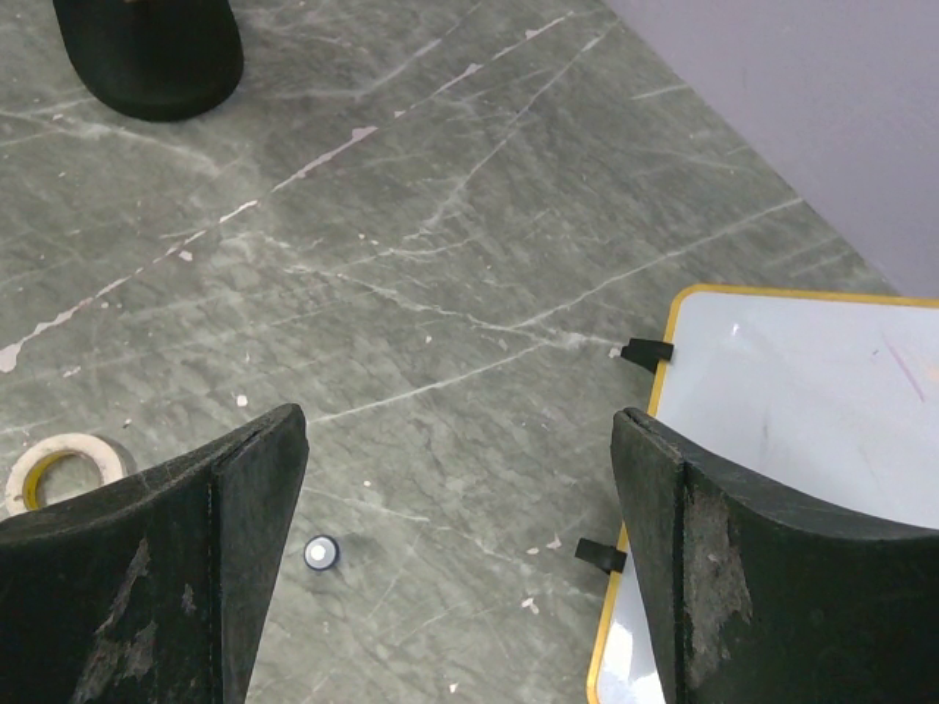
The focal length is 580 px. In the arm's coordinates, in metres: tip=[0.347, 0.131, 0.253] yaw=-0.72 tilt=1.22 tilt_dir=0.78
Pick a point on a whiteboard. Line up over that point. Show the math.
Whiteboard: pixel (807, 387)
Spot straight below the gripper: (407, 492)
Error right in the image: about 0.246 m
Error up in the image: about 0.063 m
Image right, in the arm's axes = (cos(yaw), sin(yaw)) = (cos(-0.72), sin(-0.72)) = (0.752, -0.659)
Image up, in the arm's axes = (-sin(yaw), cos(yaw)) = (0.659, 0.752)
Move = error right * image right + error up * image up = 0.246 * (0.752, -0.659) + 0.063 * (0.659, 0.752) = (0.227, -0.115) m
New position = tip + move = (0.347, 0.131) + (0.227, -0.115) = (0.574, 0.016) m
Length of the move = sqrt(0.227^2 + (-0.115)^2) = 0.254 m
Lined up before moving (within 0.02 m)? 0.254 >= 0.02, so no
